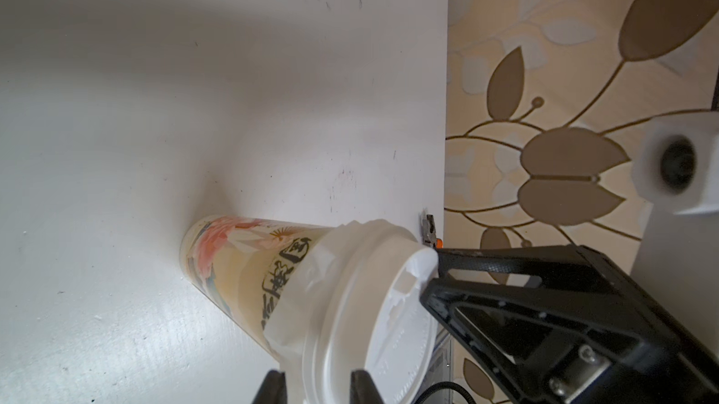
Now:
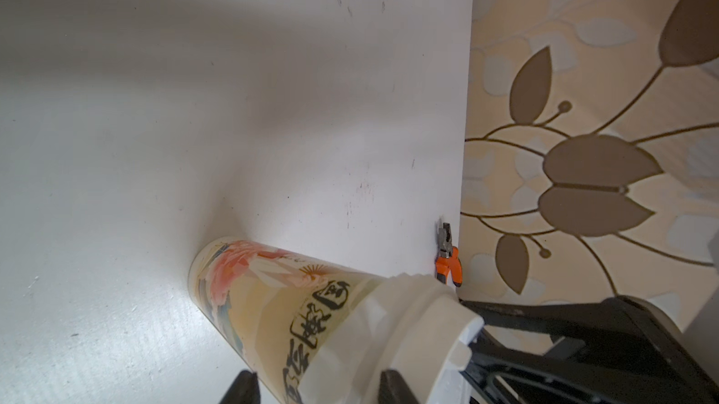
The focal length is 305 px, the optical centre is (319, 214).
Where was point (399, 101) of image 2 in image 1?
[378, 93]
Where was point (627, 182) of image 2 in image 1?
[599, 171]
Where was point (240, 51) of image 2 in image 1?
[223, 34]
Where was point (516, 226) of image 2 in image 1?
[498, 219]
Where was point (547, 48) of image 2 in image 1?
[519, 48]
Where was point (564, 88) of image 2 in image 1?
[536, 85]
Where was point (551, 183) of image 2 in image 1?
[529, 176]
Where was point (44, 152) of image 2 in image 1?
[35, 113]
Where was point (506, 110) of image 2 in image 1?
[484, 108]
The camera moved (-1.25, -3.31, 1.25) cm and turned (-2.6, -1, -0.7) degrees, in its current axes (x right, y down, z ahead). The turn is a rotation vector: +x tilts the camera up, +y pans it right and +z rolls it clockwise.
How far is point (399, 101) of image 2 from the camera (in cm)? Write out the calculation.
Match in image 1: (378, 93)
Lens distortion: small, but non-square pixels can throw off triangulation
Depth by eye ≈ 37.5 cm
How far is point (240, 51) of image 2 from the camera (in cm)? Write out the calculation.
Match in image 1: (223, 34)
Lens distortion: small, but non-square pixels can throw off triangulation
Depth by eye ≈ 22.7 cm
